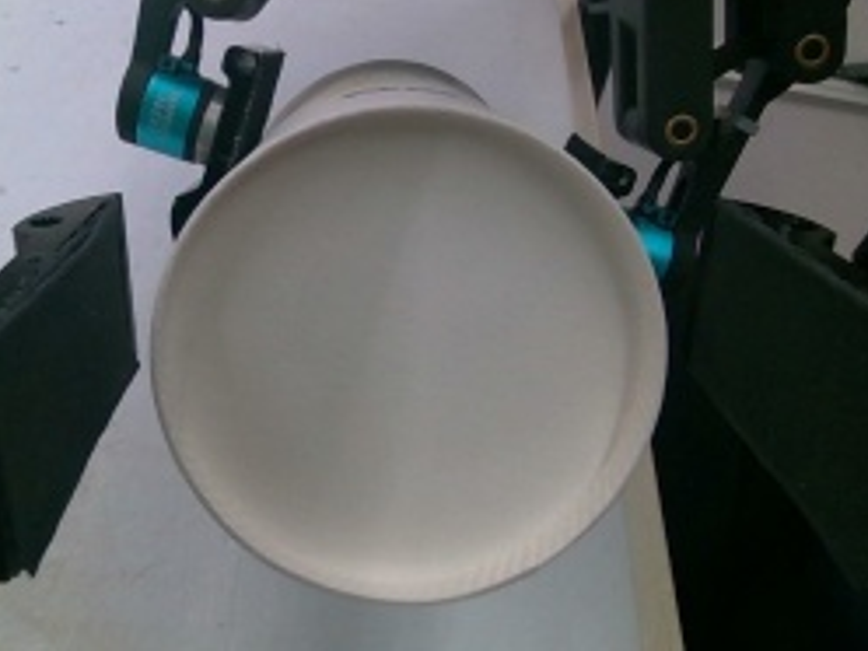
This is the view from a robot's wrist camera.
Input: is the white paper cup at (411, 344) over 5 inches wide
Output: no
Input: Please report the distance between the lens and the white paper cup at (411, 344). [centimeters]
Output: 8.3 centimeters
